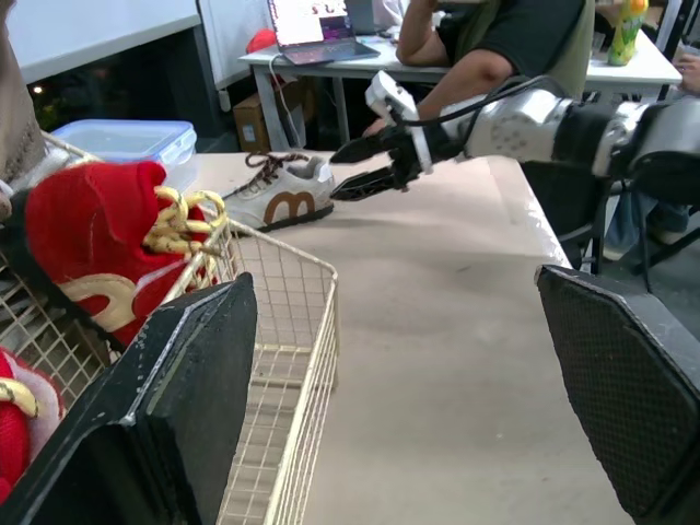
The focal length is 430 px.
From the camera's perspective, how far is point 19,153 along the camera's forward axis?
20.3 centimetres

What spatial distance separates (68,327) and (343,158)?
0.352 metres

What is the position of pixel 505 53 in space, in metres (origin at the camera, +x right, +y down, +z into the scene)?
(0.284, -0.385, 0.807)

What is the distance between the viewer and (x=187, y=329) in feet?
0.227

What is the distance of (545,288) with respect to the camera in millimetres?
96

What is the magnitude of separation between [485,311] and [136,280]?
0.286 meters

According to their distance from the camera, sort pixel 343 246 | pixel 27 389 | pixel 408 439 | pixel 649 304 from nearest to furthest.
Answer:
pixel 649 304 < pixel 27 389 < pixel 408 439 < pixel 343 246

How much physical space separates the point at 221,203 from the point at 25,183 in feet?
0.288

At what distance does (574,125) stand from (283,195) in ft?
0.979

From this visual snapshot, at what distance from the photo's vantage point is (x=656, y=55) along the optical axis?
1054mm

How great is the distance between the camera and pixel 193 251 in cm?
21.7

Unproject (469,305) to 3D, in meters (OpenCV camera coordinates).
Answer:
(0.104, 0.043, 0.388)

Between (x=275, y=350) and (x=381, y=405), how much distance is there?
0.321ft

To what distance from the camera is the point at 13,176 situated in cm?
19.5

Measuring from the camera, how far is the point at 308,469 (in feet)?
0.871

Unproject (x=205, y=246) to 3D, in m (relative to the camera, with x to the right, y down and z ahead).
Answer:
(-0.077, -0.006, 0.222)

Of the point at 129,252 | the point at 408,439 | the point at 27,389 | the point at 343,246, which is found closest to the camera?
the point at 27,389

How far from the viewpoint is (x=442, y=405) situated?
0.992 ft

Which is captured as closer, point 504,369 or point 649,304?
point 649,304

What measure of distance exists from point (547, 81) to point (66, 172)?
1.283 ft

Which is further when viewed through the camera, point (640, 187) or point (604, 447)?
point (640, 187)

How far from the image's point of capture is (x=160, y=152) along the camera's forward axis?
53.8cm

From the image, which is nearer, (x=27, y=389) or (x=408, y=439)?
(x=27, y=389)
